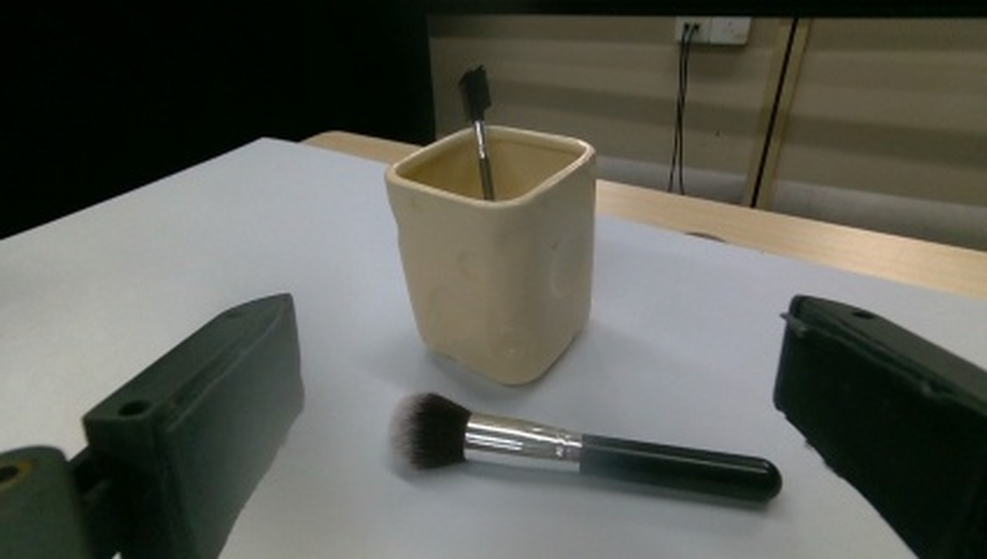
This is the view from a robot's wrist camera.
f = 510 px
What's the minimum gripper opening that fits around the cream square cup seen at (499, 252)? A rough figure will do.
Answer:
The estimated width of the cream square cup seen at (499, 252) is 96 mm.
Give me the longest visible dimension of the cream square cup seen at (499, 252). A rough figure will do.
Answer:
A ruler laid along the cream square cup seen at (499, 252) would read about 135 mm.
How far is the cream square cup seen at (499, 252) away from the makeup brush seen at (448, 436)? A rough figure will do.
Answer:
Measured point to point, the cream square cup seen at (499, 252) and the makeup brush seen at (448, 436) are 83 mm apart.
